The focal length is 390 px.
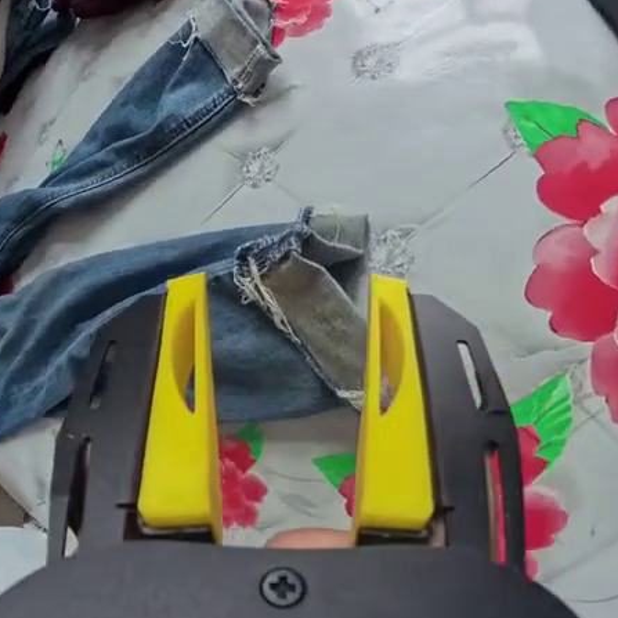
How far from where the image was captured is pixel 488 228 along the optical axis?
256 mm

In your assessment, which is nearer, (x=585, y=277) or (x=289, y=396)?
(x=585, y=277)

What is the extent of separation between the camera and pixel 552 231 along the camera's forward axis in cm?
23.7

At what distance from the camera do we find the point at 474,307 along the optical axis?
25.7cm

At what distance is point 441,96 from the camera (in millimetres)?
272

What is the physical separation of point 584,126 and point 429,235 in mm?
147

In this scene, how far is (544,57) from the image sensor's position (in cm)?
23.7

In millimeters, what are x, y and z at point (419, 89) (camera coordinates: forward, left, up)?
(280, -94, 176)

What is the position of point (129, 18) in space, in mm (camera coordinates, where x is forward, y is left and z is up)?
(461, 274, 455)

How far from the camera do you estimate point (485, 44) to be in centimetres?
25.7

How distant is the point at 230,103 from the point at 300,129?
8.3 cm

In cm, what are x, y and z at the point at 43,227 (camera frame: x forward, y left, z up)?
(47.7, 38.8, 11.7)

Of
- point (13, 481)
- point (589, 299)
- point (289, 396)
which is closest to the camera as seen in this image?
point (589, 299)

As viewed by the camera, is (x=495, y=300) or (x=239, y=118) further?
(x=239, y=118)

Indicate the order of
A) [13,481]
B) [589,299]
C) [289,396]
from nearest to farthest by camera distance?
[589,299], [289,396], [13,481]

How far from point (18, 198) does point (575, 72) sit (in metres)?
0.657

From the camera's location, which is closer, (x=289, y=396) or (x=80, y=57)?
(x=289, y=396)

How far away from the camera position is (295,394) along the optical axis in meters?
0.297

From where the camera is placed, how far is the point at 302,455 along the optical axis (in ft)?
1.007

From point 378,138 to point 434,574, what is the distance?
11.94 inches

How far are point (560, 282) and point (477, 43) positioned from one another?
20.2cm

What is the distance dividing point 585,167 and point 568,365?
0.449 ft

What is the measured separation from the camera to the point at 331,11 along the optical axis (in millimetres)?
317
